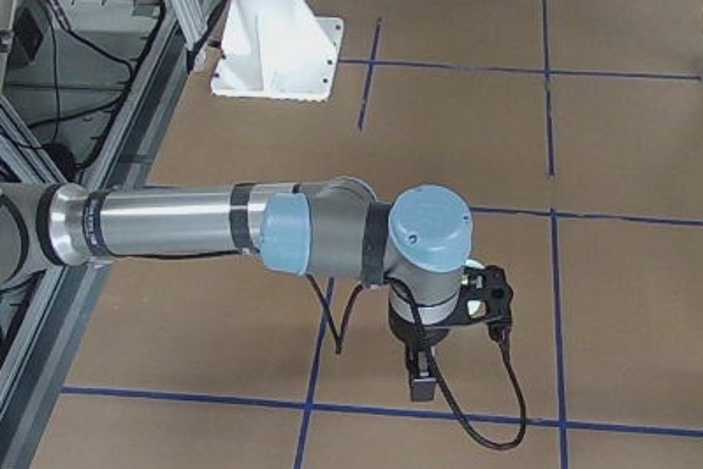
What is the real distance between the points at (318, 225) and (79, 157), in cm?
203.1
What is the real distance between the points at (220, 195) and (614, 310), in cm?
70.1
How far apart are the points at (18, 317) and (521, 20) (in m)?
1.659
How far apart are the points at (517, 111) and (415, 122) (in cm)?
22.1
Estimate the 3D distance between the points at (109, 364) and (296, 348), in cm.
30.2
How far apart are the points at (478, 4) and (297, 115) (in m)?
0.562
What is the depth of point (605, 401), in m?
1.031
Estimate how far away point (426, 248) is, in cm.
56.3
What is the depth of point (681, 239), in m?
1.212
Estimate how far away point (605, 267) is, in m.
1.173
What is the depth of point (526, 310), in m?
1.122
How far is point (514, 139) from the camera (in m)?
1.349
